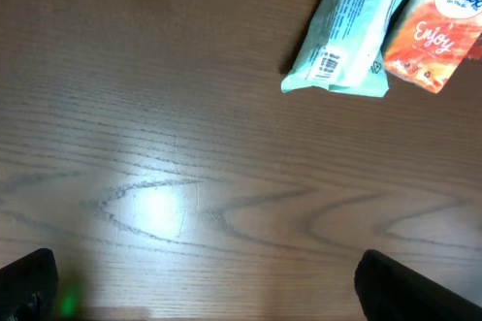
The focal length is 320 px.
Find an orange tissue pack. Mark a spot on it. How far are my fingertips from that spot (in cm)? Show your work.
Where the fingertips would meet: pixel (201, 267), depth ≈ 9.5 cm
Orange tissue pack: pixel (451, 9), depth ≈ 22.0 cm
Forward = object depth - fingertip depth = 22.0 - 9.5 = 12.5 cm
Right of the fingertips ≈ 17.6 cm
Down from the fingertips ≈ -13.7 cm
Distance = sqrt(forward^2 + right^2 + down^2) = sqrt(12.5^2 + 17.6^2 + (-13.7)^2) = 25.6 cm
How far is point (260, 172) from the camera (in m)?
0.30
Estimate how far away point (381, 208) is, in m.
0.34
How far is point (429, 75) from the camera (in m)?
0.24
